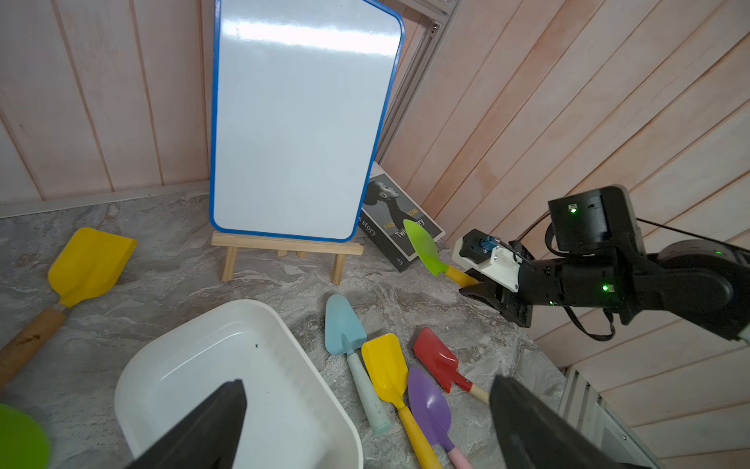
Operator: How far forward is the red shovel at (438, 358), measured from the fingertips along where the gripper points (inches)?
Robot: 10.5
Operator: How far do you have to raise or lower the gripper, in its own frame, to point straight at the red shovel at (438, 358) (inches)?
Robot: down by 11.9
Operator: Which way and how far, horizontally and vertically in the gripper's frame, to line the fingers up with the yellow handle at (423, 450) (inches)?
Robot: right by 3.0; down by 12.2
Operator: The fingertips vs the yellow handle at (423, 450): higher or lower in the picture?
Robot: higher
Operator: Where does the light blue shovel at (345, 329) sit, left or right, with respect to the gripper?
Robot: left
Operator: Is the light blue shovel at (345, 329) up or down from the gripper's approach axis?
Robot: down
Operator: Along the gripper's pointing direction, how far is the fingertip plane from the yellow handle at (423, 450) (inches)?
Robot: 5.3
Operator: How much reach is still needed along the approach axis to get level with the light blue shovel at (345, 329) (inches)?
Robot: 10.2
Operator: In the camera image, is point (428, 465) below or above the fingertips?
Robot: below
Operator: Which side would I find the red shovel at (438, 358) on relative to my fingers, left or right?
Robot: right
